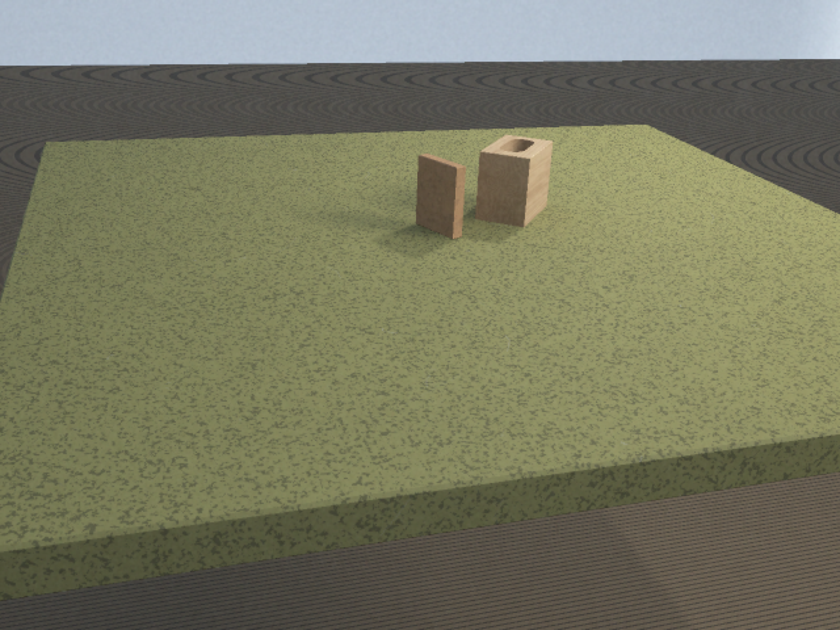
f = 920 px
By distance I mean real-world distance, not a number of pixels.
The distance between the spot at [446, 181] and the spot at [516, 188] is 0.072 meters.
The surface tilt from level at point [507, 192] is 90 deg.
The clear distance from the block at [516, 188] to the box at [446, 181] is 0.043 meters.
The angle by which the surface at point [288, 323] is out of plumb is 90 deg.
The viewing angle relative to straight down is 65 deg.
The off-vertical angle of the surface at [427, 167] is 1 deg.
